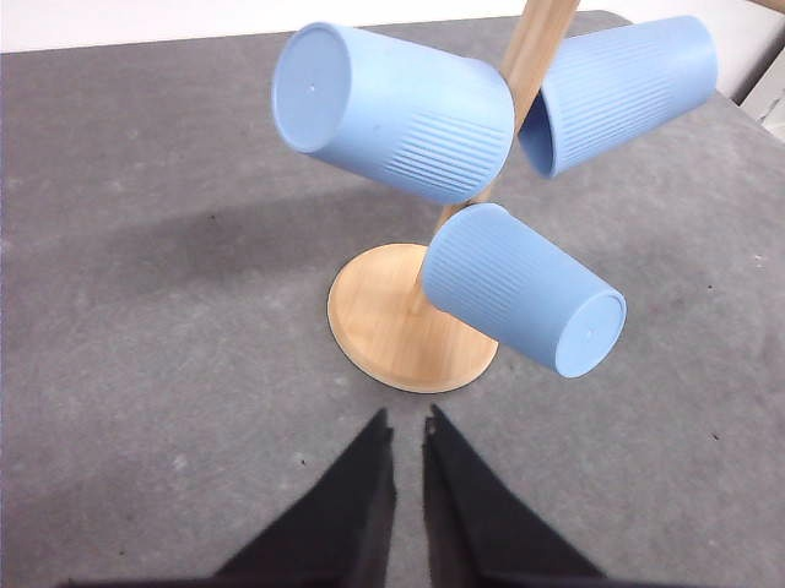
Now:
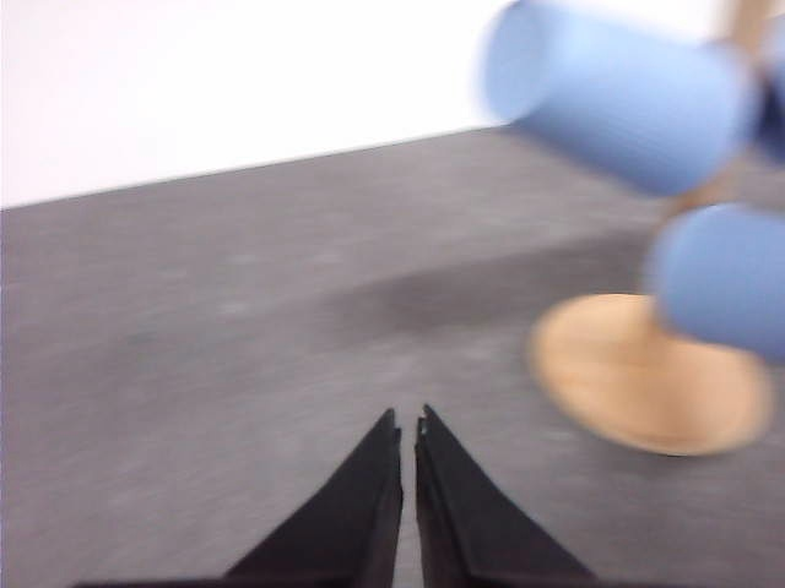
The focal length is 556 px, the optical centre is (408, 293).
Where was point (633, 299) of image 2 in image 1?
[420, 251]
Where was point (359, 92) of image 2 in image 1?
out of view
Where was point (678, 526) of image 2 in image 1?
hidden
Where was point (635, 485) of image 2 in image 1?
[396, 423]
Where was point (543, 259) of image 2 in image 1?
[346, 200]
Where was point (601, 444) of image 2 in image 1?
[374, 388]
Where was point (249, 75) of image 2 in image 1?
out of view
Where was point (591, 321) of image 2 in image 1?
[380, 272]
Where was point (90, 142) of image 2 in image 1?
out of view
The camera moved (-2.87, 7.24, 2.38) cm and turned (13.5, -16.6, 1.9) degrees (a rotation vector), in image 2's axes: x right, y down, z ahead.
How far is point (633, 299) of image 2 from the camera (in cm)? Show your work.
Same point in image 1: (420, 251)
Lens distortion: small
Without the rotation = (420, 251) rotated by (-13.5, 16.6, -1.9) degrees = (589, 382)
Disparity in y = 382 - 299 = 83 px
Pixels from centre = 382 - 293 = 89 px
Depth = (focal length · move down - pixels from centre · move ahead) / disparity = (556 · 7.24 - 89 · 2.38) / 83 = (4025.44 - 211.82) / 83 = 3813.62 / 83 = 45.9 cm
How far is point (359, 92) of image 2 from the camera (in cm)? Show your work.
Same point in image 1: out of view, so can't triangulate
Depth by eye ≈ 69.2 cm
